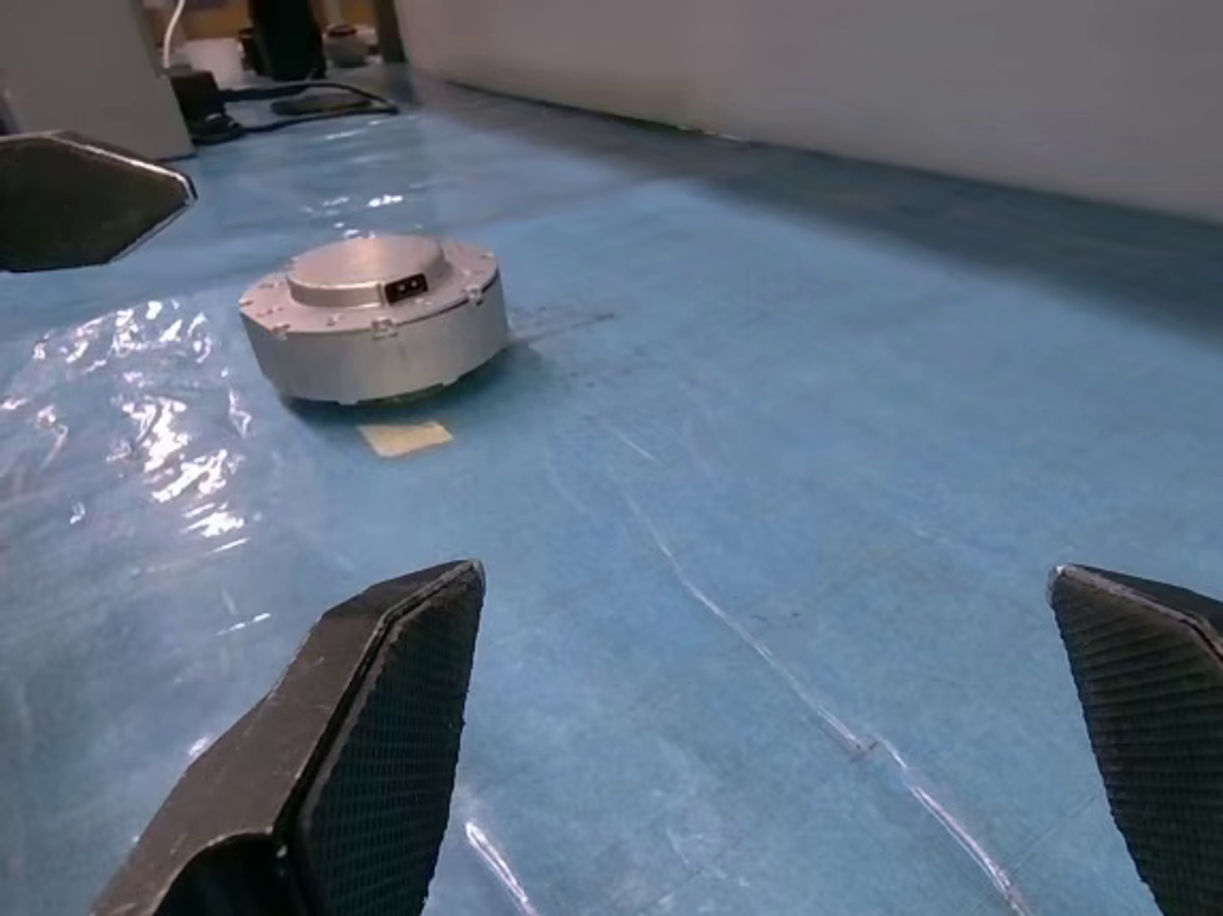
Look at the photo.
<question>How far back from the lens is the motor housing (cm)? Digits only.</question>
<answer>28.7</answer>
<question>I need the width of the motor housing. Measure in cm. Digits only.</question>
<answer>9.3</answer>
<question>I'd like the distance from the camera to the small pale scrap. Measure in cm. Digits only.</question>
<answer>28.9</answer>
